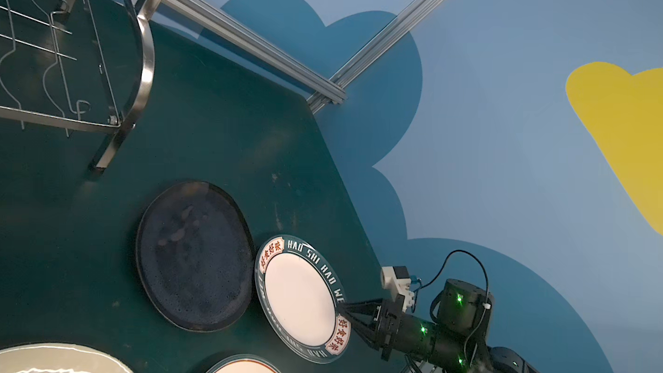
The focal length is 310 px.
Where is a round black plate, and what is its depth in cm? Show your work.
Position in the image: (193, 241)
Opposite edges: (194, 181), (194, 330)
Size in pixels = 330 - 181 = 149 px
Actual size ≈ 18.2 cm
Distance from the camera = focal length · actual size / size in pixels = 310 · 18.2 / 149 = 37.9 cm
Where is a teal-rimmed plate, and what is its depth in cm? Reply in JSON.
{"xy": [299, 286], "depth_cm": 52.0}
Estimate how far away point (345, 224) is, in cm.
75.6
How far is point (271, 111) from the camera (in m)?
0.73
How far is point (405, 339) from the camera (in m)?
0.47
